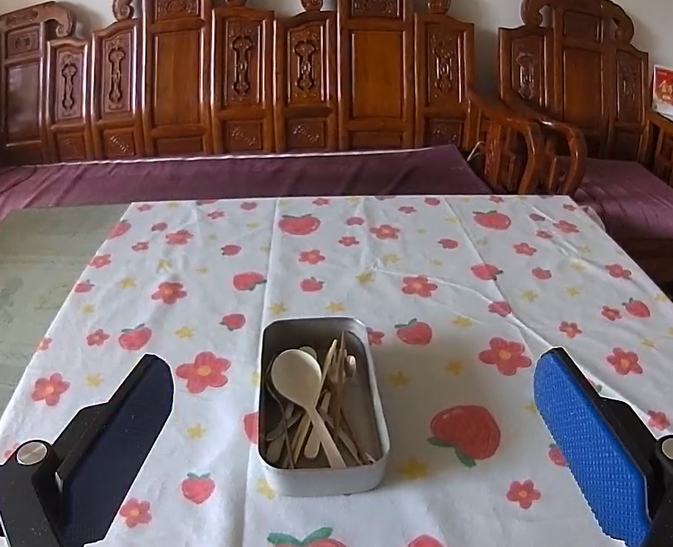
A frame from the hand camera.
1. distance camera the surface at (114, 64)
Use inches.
About 54.5in.
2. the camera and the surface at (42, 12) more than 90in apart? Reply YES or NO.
NO.
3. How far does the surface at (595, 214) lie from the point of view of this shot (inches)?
About 40.9in.
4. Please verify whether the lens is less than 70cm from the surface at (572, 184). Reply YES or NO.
NO.
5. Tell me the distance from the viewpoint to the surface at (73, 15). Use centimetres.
About 131.3cm.
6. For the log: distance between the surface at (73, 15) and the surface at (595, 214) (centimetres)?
About 191.5cm.
